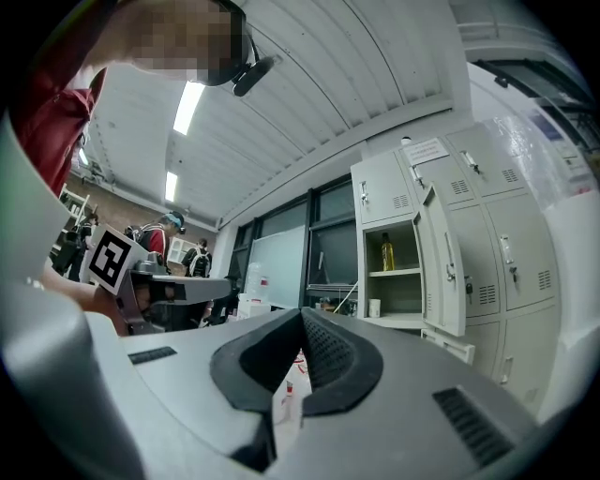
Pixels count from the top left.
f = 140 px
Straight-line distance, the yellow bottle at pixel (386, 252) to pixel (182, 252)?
4.83 m

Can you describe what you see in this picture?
I see a room with a sloping white ceiling, pale lockers with one door open on a bottle, dark-framed windows, several people on the left, and dark gripper fingers in the foreground.

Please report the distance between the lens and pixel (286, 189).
2.33 m

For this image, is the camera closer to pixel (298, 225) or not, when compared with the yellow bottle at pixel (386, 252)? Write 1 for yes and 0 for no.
0

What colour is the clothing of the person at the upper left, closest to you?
Dark red

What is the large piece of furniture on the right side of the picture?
It is a bank of metal lockers.

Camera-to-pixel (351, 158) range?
1.60 m

